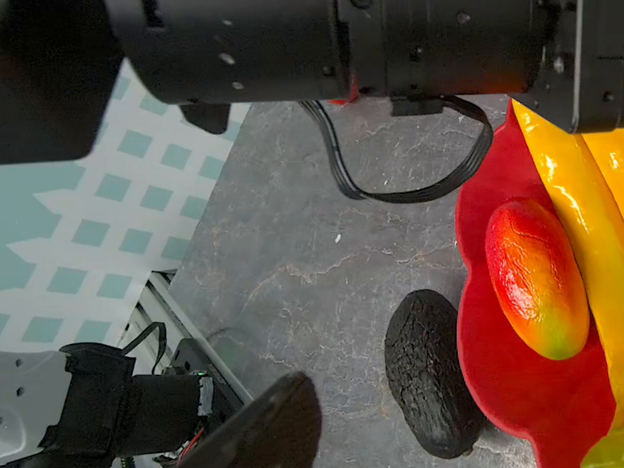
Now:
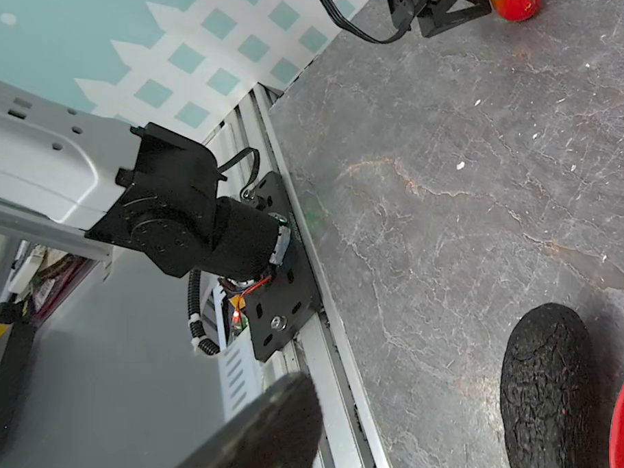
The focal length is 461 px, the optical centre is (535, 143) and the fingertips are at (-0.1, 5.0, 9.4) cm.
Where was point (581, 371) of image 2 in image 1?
[442, 328]
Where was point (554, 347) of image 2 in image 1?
[414, 319]
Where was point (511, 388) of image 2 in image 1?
[391, 369]
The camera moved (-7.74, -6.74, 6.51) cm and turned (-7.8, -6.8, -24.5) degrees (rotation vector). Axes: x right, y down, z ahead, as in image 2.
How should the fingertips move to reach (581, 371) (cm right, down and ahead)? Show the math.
In image 1: (442, 328)
Lens distortion: small
With the camera's turn undone = (442, 328) rotated by (7.8, 6.8, 24.5) degrees = (448, 217)
Shift in y = 217 - 371 = -154 px
Pixels from centre = 217 - 143 = 74 px
Depth = (focal length * move down - pixels from centre * move ahead) / shift = (461 * (-6.74) - 74 * 6.51) / (-154) = (-3107.14 - 481.74) / (-154) = -3588.88 / (-154) = 23.3 cm
Right of the camera ~ 2.3 cm
Down from the camera ~ 10.8 cm
From the fingertips = (right, down, depth) - fingertips = (2.3, 10.8, 23.3) - (-0.1, 5.0, 9.4) = (2.4, 5.8, 13.9) cm
Would closing now pinch that exact spot? no
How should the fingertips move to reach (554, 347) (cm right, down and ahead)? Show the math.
In image 1: (414, 319)
Lens distortion: small
With the camera's turn undone = (414, 319) rotated by (7.8, 6.8, 24.5) degrees = (428, 198)
Shift in y = 198 - 347 = -149 px
Pixels from centre = 198 - 143 = 55 px
Depth = (focal length * move down - pixels from centre * move ahead) / shift = (461 * (-6.74) - 55 * 6.51) / (-149) = (-3107.14 - 358.05) / (-149) = -3465.19 / (-149) = 23.3 cm
Right of the camera ~ 1.0 cm
Down from the camera ~ 9.7 cm
From the fingertips = (right, down, depth) - fingertips = (1.0, 9.7, 23.3) - (-0.1, 5.0, 9.4) = (1.1, 4.7, 13.9) cm
Would closing now pinch that exact spot? no
